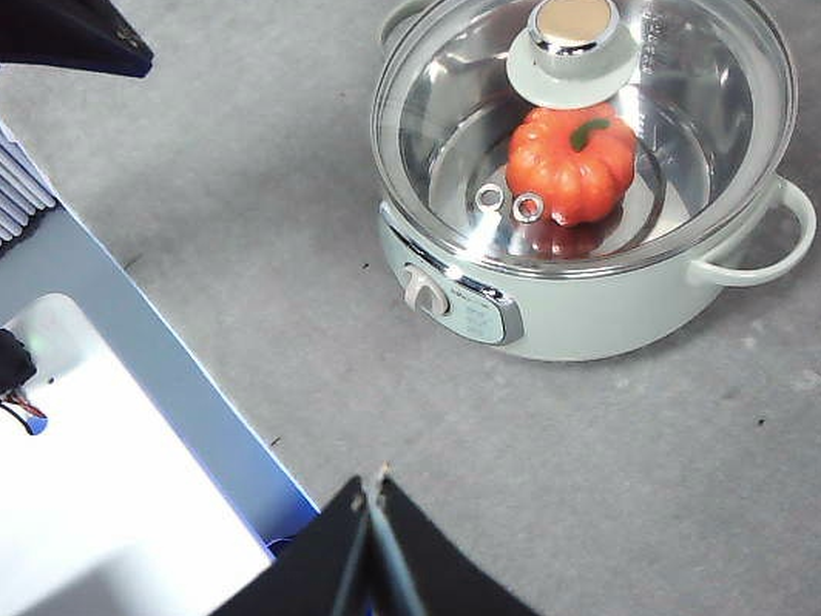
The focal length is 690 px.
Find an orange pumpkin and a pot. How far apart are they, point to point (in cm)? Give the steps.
Orange pumpkin: pixel (571, 156), depth ≈ 43.1 cm
Pot: pixel (692, 67), depth ≈ 44.8 cm
Gap across the image ≈ 10.3 cm
Depth gap = 44.8 − 43.1 = 1.7 cm
Total distance = √(gap across the image² + depth gap²) = √(10.3² + 1.7²) = 10.4 cm
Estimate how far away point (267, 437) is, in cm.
52.1
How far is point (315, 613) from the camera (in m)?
0.082
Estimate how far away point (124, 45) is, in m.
0.277
